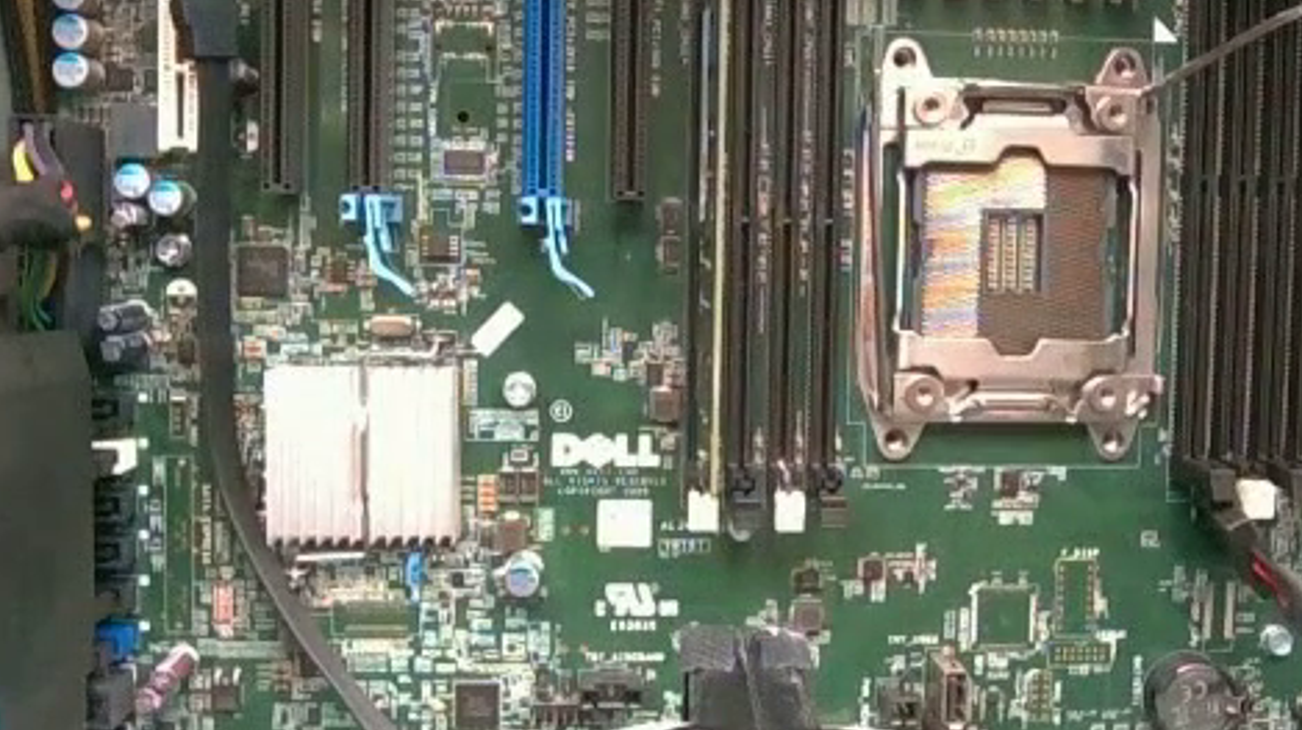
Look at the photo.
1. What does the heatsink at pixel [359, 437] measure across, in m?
~0.044 m
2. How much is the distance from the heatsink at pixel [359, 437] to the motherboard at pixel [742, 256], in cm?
~10.0 cm
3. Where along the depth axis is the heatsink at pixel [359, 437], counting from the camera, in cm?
~25.6 cm
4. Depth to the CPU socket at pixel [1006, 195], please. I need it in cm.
~26.9 cm
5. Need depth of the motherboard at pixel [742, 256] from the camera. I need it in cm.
~26.5 cm
